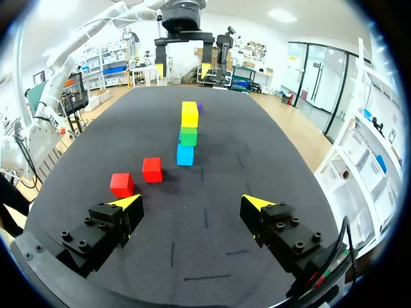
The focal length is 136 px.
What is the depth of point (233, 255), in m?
0.14
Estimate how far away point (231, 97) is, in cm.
61.9
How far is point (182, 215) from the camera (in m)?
0.18
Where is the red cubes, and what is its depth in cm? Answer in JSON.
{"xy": [152, 169], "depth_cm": 20.7}
